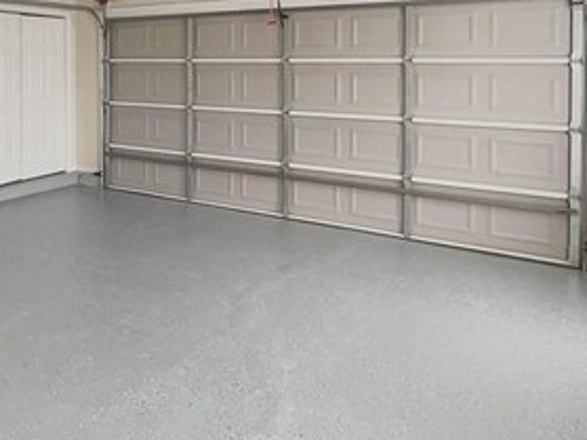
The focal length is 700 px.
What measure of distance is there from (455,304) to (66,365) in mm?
2376

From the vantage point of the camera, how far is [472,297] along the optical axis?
4598 millimetres

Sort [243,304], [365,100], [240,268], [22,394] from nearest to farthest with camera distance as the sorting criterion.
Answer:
[22,394] → [243,304] → [240,268] → [365,100]

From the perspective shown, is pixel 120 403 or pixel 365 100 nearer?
pixel 120 403

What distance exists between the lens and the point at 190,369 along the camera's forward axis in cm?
322

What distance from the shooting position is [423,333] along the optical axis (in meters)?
3.91

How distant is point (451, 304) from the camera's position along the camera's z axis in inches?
175

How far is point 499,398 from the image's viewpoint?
3179mm

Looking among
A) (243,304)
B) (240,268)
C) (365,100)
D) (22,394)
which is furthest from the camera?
(365,100)

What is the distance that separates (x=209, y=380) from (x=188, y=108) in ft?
14.3

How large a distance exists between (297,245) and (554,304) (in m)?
1.89

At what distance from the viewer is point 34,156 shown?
7242mm

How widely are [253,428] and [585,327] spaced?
2.23m

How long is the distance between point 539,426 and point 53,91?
6105 mm

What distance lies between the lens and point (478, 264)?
17.8 ft

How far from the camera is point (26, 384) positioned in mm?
2906

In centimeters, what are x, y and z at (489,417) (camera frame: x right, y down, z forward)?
(73, 77, 300)

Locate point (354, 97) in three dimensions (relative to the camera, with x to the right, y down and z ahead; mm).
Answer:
(487, -1065, 6205)

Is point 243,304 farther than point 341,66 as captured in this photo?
No

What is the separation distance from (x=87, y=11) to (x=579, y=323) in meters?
5.73

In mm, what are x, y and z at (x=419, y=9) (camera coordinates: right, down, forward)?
(968, -1700, 5825)

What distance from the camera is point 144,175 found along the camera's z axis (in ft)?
24.5
